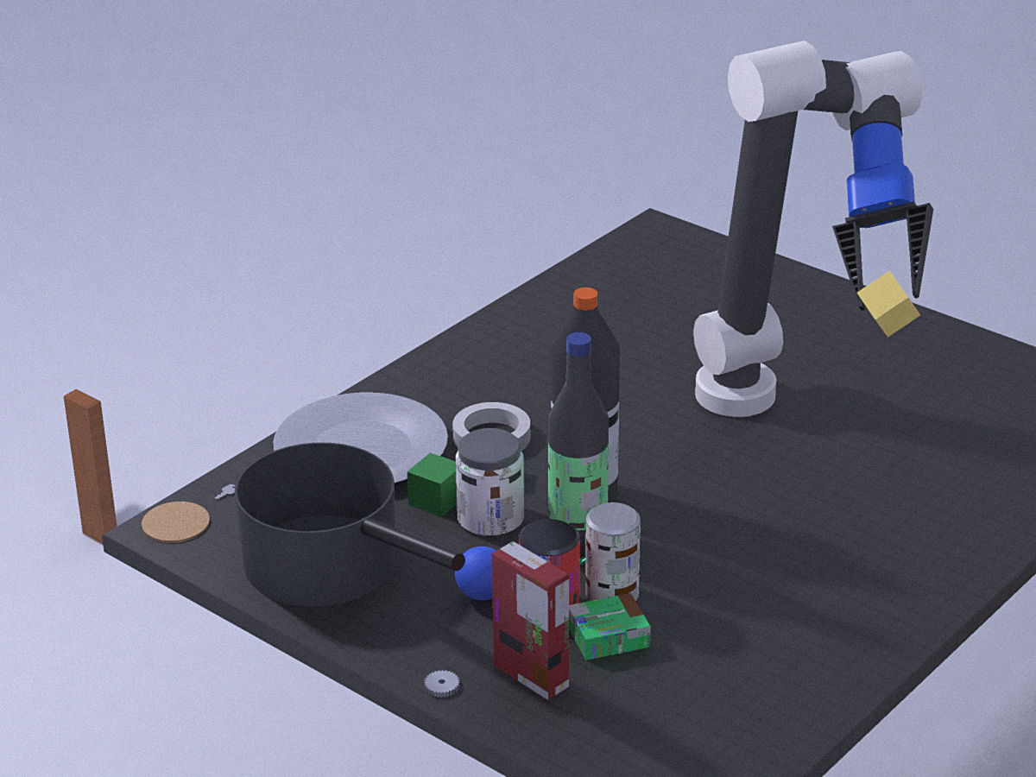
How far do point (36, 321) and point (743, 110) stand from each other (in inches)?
107.75

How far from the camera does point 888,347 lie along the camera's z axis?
329.4cm

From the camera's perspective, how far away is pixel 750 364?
3.118 m

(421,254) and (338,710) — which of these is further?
(421,254)

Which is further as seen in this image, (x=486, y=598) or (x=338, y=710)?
(x=338, y=710)

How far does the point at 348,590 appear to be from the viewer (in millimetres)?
2778

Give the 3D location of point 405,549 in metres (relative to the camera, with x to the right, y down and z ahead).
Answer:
(-0.135, 0.193, 2.683)

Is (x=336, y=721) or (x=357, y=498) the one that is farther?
(x=336, y=721)

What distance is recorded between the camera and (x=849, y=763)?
12.713 ft

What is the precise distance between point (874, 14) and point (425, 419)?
3959 mm

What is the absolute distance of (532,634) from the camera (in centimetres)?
259.2

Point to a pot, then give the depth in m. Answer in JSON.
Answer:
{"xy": [318, 503], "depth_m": 2.929}

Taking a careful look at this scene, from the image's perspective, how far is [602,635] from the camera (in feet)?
8.766

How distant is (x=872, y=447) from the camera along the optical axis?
3068mm

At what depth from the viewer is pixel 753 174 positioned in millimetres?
2922

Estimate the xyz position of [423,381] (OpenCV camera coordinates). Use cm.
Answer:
(-13.7, -1.1, 322.8)

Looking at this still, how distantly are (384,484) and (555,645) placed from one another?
38.3cm

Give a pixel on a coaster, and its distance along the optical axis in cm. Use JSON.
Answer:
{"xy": [175, 521], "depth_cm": 293.0}

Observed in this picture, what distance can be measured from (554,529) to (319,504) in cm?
36.8
